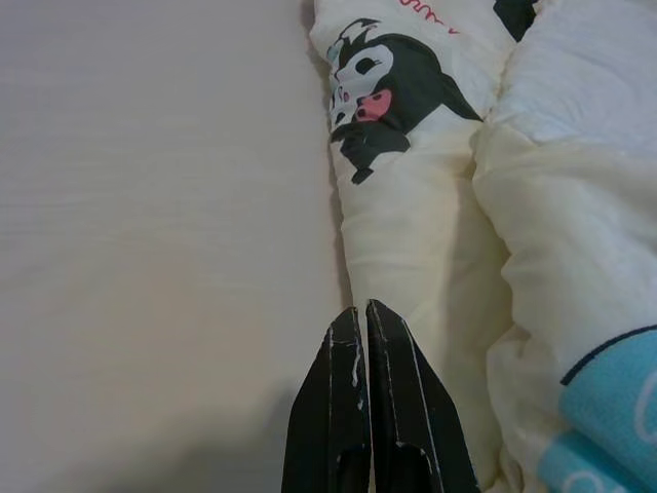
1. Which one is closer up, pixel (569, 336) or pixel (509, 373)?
Pixel (569, 336) is in front.
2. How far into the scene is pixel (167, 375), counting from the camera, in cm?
Maybe 22.4 centimeters.
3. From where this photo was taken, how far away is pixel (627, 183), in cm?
Close to 17.2 centimeters.
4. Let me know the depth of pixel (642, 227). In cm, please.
It's 15.5 centimeters away.
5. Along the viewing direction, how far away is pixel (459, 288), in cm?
Roughly 22.6 centimeters from the viewpoint.
